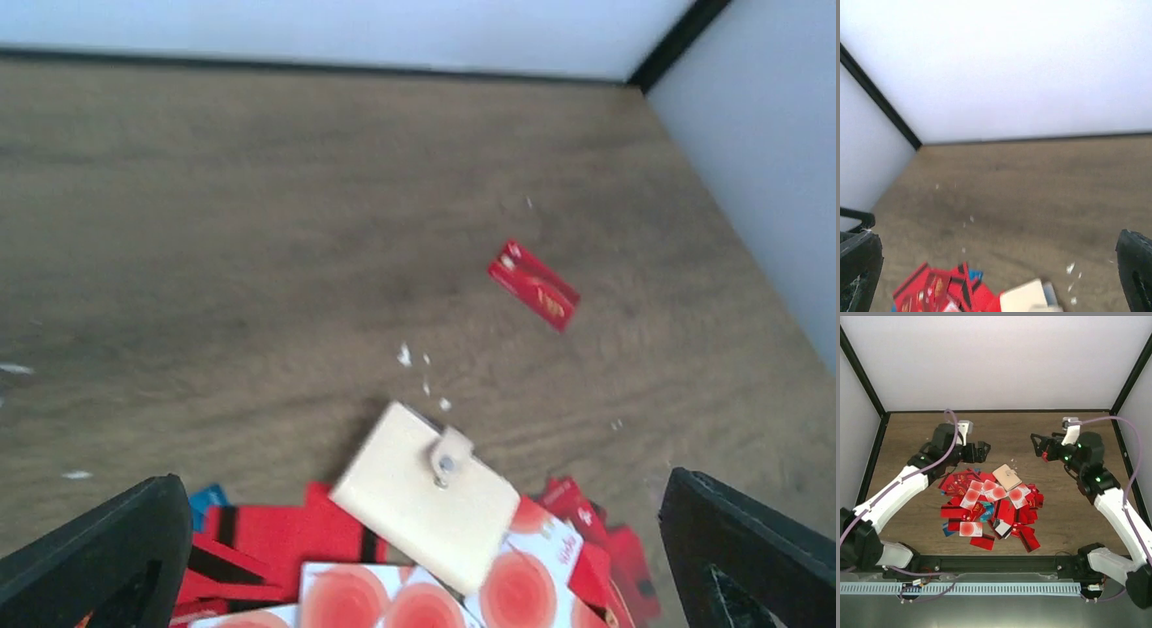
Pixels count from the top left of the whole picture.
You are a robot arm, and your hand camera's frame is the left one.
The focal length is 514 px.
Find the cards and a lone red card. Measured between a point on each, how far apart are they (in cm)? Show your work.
Cards: pixel (267, 539), depth ≈ 28.8 cm
Lone red card: pixel (534, 284), depth ≈ 46.2 cm
Offset across the image ≈ 24.5 cm
Depth offset = 46.2 - 28.8 = 17.4 cm
Total distance = sqrt(offset across the image^2 + depth offset^2) = sqrt(24.5^2 + 17.4^2) = 30.1 cm
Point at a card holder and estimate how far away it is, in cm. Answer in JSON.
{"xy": [425, 496], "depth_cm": 31.4}
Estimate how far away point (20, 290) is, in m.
0.299
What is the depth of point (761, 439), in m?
0.483
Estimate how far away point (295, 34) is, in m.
0.486
